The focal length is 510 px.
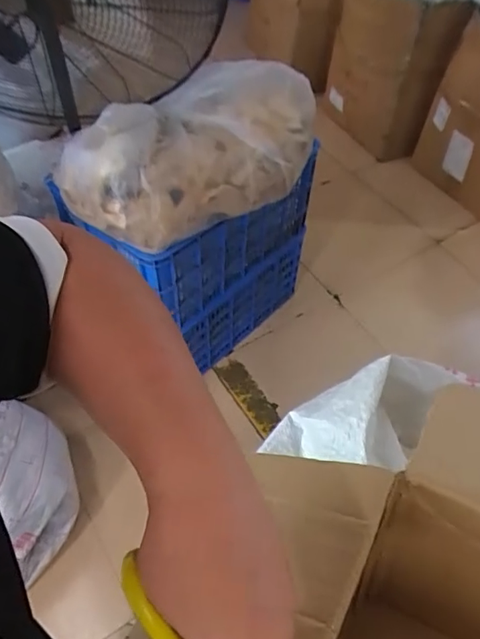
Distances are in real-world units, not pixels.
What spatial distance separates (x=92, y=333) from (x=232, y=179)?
0.79m

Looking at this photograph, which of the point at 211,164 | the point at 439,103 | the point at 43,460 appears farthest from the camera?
the point at 439,103

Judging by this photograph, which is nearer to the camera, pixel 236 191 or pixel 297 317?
pixel 236 191

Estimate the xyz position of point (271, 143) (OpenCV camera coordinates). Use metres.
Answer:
(0.066, -0.365, 1.051)

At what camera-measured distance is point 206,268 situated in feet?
3.95

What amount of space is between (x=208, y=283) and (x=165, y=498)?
3.392 feet

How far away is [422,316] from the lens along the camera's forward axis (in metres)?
1.75

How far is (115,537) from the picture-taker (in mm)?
1289

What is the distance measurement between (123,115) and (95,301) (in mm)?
846

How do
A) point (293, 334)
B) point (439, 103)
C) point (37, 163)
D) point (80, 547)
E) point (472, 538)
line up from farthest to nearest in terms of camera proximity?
point (439, 103), point (293, 334), point (37, 163), point (80, 547), point (472, 538)

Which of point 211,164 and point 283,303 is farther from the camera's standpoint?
point 283,303

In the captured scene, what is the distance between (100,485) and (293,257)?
2.820 ft

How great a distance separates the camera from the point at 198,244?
1.07 m

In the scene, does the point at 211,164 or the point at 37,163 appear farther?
the point at 37,163

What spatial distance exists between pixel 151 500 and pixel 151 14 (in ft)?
3.18

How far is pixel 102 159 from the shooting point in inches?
36.77

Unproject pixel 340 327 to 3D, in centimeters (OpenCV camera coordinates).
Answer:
(32.9, 2.7, 164.9)

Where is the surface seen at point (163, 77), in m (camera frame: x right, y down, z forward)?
(-0.161, -0.513, 1.072)

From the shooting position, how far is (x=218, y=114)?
1.03 m

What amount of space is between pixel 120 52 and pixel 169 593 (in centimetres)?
102.5

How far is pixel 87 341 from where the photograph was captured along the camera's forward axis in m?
0.30

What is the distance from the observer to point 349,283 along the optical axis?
68.44 inches

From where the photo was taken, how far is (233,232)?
1.17 m
